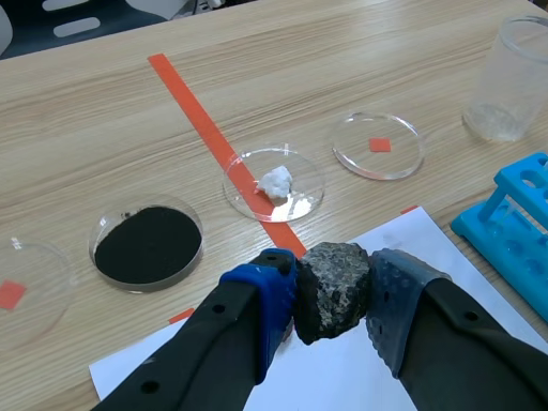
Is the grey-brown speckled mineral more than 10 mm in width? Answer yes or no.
Yes.
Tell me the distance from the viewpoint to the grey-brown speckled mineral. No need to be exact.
Close to 137 mm.
